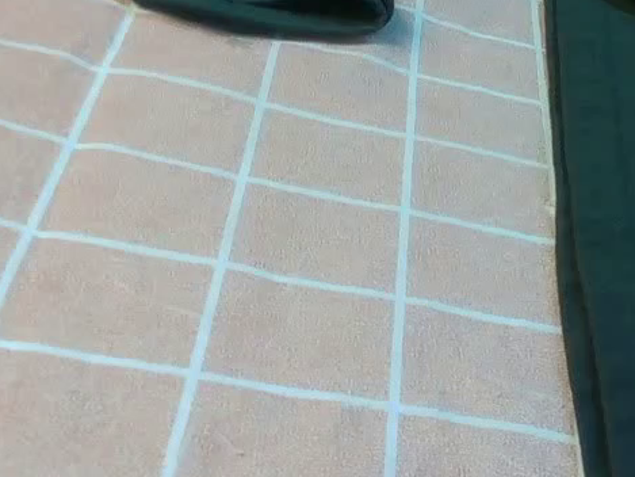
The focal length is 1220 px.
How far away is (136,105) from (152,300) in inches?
3.31

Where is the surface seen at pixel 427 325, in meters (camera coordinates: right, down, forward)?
(0.029, 0.023, 0.324)

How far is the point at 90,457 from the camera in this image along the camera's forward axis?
0.898 ft

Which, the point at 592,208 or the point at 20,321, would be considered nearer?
the point at 20,321

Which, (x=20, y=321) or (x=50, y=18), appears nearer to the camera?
(x=20, y=321)

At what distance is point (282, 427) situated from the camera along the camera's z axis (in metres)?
0.29

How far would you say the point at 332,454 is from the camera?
28.5cm

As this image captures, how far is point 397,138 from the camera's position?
1.277 feet

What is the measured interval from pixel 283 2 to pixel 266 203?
0.10 metres

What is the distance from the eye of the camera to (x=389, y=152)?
38.2 cm

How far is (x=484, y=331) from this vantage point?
0.33m

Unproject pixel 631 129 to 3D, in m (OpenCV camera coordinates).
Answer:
(0.110, -0.038, 0.420)

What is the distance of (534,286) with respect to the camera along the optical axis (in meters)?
0.34

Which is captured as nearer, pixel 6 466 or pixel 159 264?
pixel 6 466

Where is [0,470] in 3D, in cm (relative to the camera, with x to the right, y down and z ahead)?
(-6.4, 4.7, 26.8)

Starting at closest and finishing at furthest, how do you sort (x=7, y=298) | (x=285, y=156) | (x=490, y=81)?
(x=7, y=298)
(x=285, y=156)
(x=490, y=81)

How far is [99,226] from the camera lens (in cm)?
33.1

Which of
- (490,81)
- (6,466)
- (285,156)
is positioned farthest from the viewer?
(490,81)

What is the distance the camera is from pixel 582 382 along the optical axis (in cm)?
31.5

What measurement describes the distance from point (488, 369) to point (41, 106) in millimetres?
151

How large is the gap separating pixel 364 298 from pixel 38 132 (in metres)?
0.10

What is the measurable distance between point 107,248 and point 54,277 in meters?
0.02

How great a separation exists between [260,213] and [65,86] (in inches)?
2.96
